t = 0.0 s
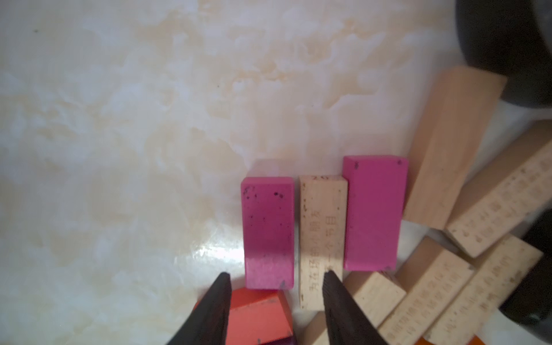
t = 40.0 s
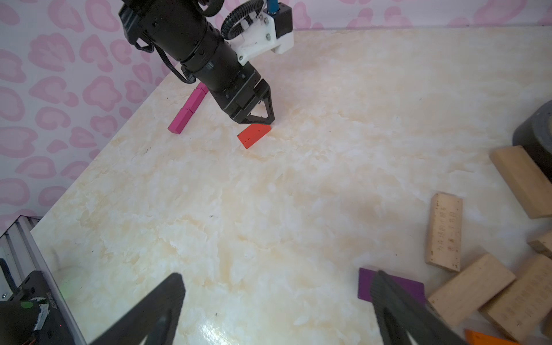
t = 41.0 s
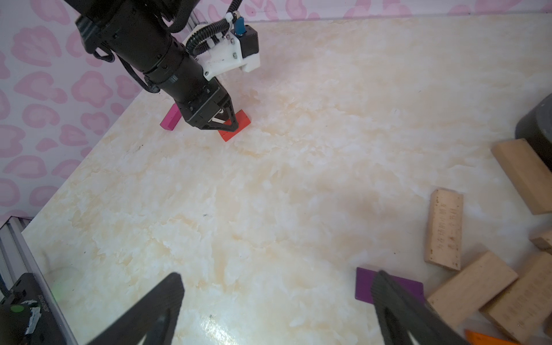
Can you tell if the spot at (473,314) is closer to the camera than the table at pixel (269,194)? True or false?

True

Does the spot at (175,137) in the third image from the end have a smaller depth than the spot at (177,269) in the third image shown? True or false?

True

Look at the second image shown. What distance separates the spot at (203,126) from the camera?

43.8 centimetres

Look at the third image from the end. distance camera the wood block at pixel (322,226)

11.0 centimetres

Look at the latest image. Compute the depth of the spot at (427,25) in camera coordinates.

34.4 centimetres

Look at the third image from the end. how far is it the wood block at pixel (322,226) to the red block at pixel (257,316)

6.9 centimetres

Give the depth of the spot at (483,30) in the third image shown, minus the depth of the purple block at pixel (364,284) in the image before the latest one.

9.6 centimetres

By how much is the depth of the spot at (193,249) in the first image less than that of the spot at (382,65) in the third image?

20.8 centimetres

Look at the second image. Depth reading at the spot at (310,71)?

41.4 centimetres

